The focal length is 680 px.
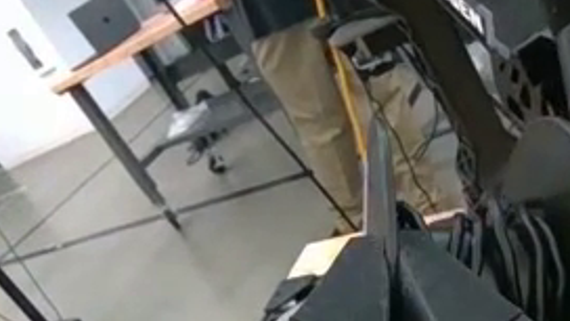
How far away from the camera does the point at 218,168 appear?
3.88 metres

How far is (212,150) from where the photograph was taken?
13.728ft

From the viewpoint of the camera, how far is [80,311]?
131.51 inches

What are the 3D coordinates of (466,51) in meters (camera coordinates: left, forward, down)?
(-0.155, 0.568, -0.093)

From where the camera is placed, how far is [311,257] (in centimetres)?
101.8

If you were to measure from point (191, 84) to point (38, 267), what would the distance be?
4.793 feet

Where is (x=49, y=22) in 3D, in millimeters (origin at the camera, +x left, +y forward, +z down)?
(1929, 5686, -1143)

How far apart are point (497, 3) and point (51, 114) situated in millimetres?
5771

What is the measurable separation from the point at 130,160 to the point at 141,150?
375 millimetres

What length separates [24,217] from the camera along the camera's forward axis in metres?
5.13

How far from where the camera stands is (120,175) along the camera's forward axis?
4.91 m

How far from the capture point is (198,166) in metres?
4.31

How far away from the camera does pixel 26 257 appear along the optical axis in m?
4.44

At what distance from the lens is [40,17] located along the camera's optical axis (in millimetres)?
5640

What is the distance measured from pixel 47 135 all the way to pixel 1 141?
35.4cm

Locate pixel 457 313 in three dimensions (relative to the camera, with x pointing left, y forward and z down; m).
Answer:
(-0.019, 0.073, 0.017)

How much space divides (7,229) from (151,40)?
273.2 centimetres
